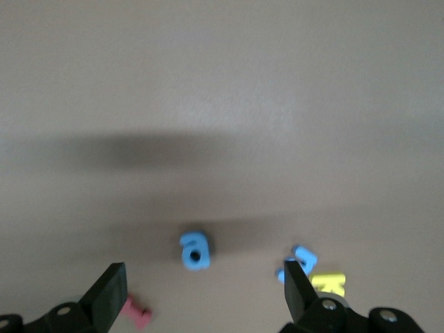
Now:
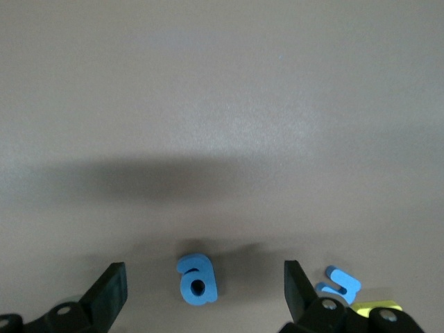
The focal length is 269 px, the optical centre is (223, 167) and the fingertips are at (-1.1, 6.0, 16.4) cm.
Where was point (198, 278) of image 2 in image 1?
[195, 250]
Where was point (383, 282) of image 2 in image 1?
[334, 258]
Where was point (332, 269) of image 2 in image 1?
[297, 245]
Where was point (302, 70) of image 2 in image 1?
[287, 68]
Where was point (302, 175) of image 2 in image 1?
[283, 157]
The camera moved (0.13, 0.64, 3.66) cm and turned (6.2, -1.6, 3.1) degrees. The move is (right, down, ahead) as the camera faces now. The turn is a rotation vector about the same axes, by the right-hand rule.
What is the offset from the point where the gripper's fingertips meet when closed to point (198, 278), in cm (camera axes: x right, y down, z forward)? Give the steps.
Match in image 1: (195, 250)
Lens distortion: small
Corrected for the turn = (195, 250) rotated by (-6.2, 1.6, -3.1) degrees = (207, 284)
Shift in x = 207 − 198 = 9 px, too small to triangulate
Depth ≈ 17.7 cm
Right of the camera = (x − centre x) × depth / focal length = (198 − 223) × 17.7 / 269 = -1.6 cm
Down from the camera = (y − centre y) × depth / focal length = (278 − 167) × 17.7 / 269 = 7.3 cm
From the fingertips = (right, down, depth) − fingertips = (-1.6, 7.3, 17.7) − (-1.1, 6.0, 16.4) = (-0.5, 1.3, 1.3) cm
Between the fingers? maybe
